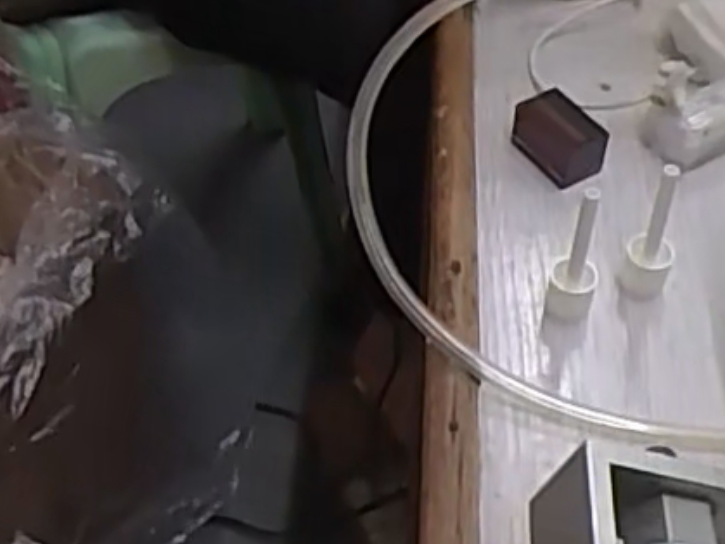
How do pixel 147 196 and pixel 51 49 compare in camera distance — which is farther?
pixel 51 49

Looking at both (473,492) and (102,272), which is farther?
(102,272)

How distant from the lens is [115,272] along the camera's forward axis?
0.764 meters

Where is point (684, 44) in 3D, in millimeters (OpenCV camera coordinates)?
(160, -113, 512)

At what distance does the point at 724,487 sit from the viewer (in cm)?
27.5

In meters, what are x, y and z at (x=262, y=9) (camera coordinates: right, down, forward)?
(-0.092, -0.242, 0.965)

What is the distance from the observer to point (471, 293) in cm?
41.5

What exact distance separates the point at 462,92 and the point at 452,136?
0.033 m

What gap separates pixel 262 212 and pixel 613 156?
1076mm

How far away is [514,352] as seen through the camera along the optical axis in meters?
0.407

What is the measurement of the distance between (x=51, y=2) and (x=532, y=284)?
0.787 meters

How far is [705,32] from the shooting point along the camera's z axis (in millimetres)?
492

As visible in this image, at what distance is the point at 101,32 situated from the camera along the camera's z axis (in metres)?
1.028

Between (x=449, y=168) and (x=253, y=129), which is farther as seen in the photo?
(x=253, y=129)

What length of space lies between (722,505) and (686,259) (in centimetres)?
17.1

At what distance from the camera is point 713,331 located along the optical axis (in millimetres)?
411

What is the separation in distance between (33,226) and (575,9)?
0.459 m

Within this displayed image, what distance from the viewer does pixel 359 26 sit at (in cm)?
96.7

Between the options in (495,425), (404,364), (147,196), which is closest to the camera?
(495,425)

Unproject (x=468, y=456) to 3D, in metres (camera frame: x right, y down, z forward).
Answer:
(0.037, 0.065, 0.369)

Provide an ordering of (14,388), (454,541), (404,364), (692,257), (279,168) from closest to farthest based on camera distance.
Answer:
(454,541), (692,257), (14,388), (404,364), (279,168)

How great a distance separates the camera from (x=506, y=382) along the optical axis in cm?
38.7

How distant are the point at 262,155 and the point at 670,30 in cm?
99.0
